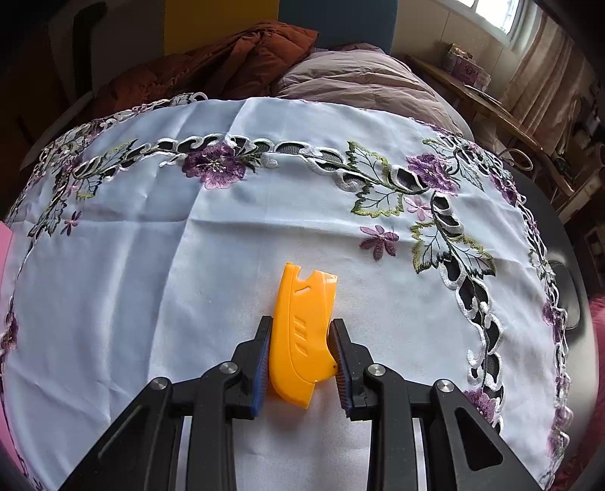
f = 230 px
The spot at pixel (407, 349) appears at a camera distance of 123 mm.
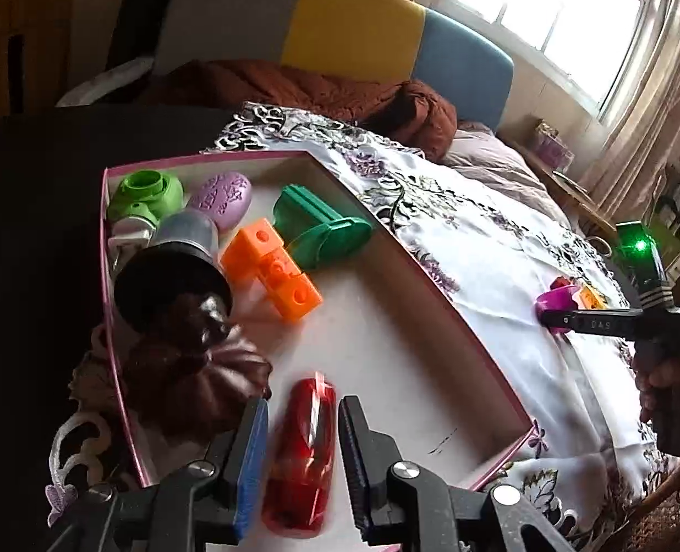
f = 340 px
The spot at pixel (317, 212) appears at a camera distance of 229 mm.
